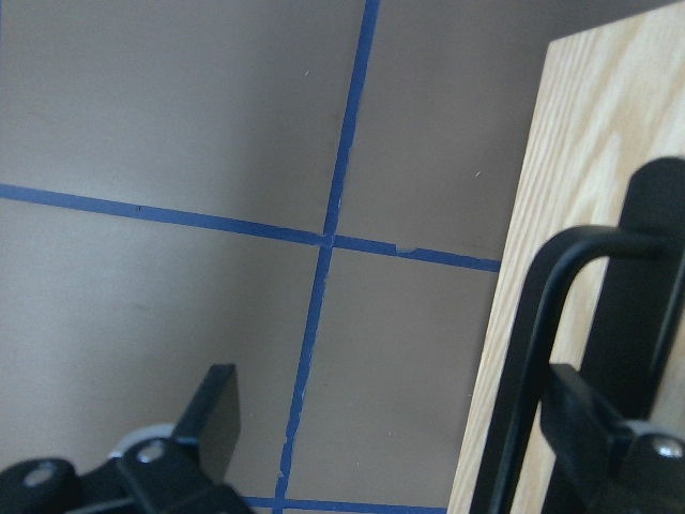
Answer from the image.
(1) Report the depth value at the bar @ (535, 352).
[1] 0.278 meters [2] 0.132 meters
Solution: 2
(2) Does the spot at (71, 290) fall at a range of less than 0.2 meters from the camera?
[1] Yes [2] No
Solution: 2
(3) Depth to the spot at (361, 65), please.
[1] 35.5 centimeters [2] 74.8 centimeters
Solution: 1
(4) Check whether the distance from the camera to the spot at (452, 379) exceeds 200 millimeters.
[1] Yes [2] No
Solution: 1
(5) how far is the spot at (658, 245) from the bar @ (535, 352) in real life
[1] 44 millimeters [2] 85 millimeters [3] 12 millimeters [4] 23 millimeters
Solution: 1
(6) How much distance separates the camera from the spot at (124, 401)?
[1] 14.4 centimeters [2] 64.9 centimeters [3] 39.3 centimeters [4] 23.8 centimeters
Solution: 3
